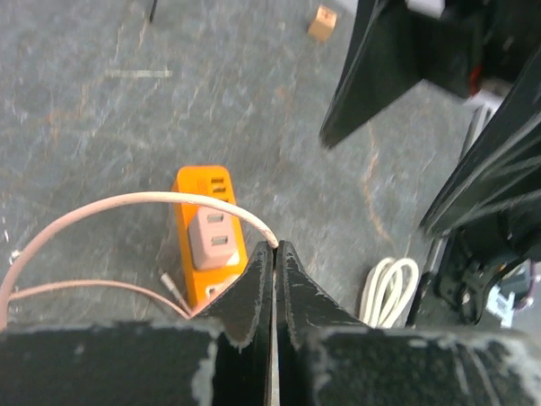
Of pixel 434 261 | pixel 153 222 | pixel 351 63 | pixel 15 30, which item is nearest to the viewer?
pixel 351 63

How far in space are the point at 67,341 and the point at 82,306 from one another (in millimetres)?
304

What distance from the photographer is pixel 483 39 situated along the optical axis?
0.649 feet

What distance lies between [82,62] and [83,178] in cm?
13.3

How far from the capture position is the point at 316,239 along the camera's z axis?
41.4cm

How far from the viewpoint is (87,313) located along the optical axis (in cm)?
30.2

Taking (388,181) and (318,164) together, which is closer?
(318,164)

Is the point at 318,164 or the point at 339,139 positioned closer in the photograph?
the point at 339,139

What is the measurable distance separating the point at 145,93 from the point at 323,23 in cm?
28.3

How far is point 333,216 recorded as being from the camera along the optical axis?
43.6 cm

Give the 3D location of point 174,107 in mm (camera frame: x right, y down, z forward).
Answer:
(-102, -102, 415)

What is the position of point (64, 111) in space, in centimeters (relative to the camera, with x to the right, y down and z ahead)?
(-19.2, -8.5, 36.5)

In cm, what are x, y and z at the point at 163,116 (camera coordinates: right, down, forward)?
(-11.0, -9.0, 40.5)

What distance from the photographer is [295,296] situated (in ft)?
0.30

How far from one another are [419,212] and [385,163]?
0.08 meters

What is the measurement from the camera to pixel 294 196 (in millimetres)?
427

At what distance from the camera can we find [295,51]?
533 mm

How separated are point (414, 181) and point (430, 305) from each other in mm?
167

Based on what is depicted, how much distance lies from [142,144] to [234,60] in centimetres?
17.4

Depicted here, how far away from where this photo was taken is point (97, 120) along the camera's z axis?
37.4 centimetres

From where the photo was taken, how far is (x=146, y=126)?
0.39 meters

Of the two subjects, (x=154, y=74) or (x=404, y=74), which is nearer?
(x=404, y=74)

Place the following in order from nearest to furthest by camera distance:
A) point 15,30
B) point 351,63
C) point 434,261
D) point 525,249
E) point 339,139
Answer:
point 351,63
point 339,139
point 15,30
point 525,249
point 434,261
